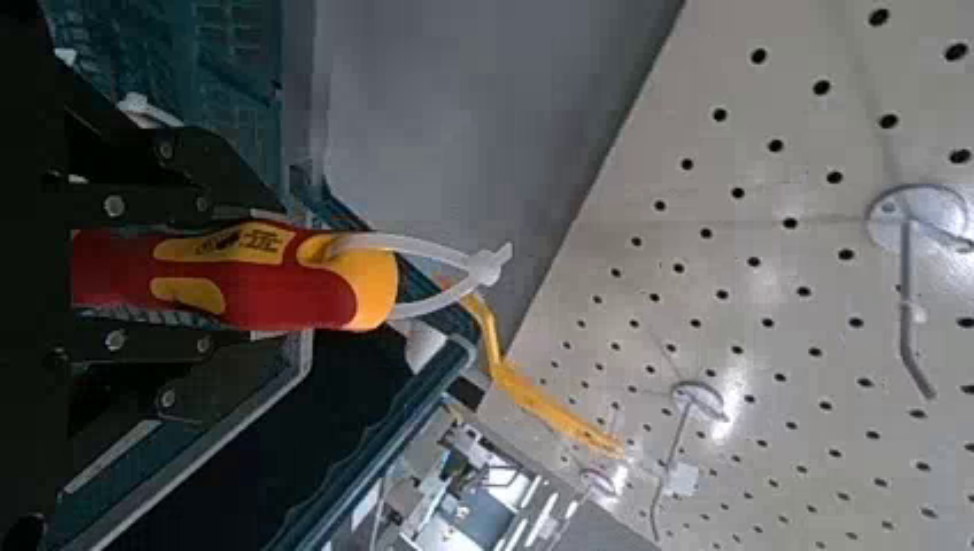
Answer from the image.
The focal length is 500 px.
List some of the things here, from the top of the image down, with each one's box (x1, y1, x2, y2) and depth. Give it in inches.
- white pegboard: [480, 0, 974, 551], 10.6 in
- teal plastic crate: [46, 0, 283, 191], 9.3 in
- yellow plastic strap: [462, 294, 625, 459], 12.4 in

